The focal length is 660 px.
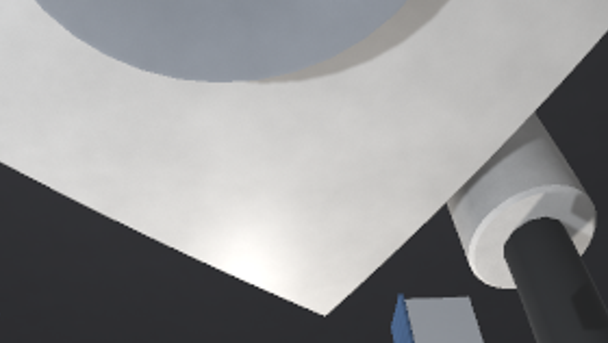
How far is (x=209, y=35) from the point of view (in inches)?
12.28

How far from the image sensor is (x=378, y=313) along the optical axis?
1.45m

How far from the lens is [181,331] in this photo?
4.707 ft

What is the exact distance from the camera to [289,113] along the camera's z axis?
36.0 centimetres
